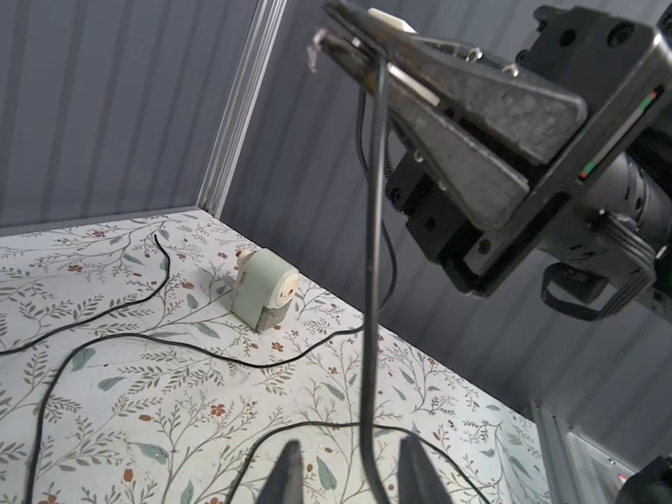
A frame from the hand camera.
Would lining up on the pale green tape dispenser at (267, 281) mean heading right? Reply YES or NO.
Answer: NO.
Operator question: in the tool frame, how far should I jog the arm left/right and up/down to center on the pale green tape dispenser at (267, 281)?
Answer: Left 10.0 cm, down 16.0 cm.
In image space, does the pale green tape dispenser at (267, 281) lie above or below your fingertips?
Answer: Above.
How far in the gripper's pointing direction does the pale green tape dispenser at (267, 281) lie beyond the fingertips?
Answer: 34.2 cm.
